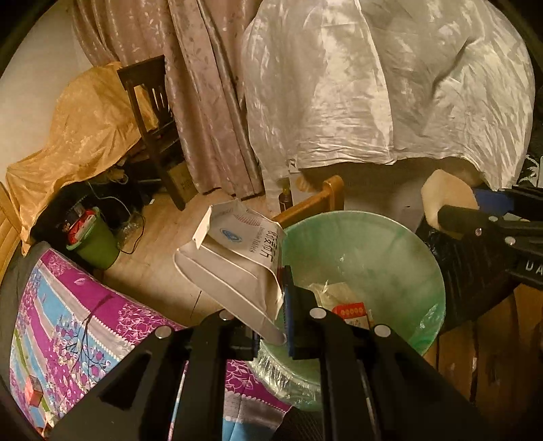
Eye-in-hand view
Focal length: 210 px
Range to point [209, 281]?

roughly 7.0 cm

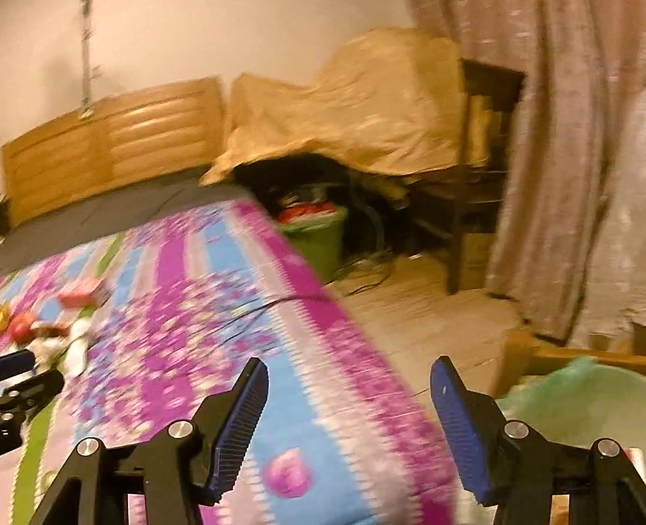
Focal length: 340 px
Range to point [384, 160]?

roughly 136.4 cm

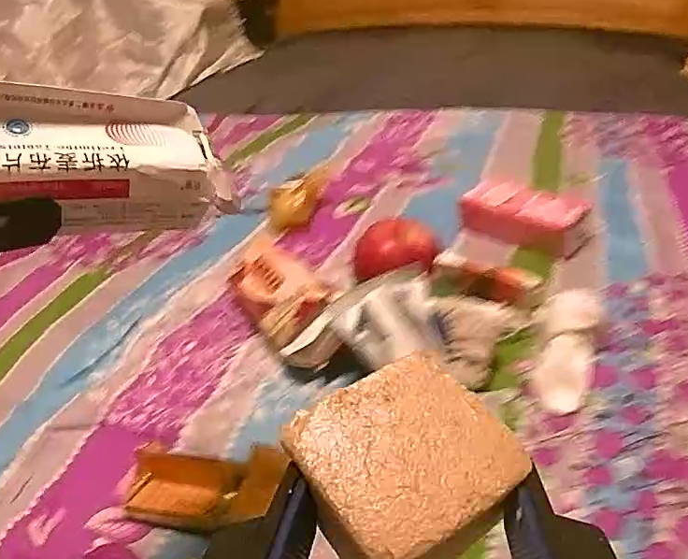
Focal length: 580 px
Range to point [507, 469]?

roughly 10.1 cm

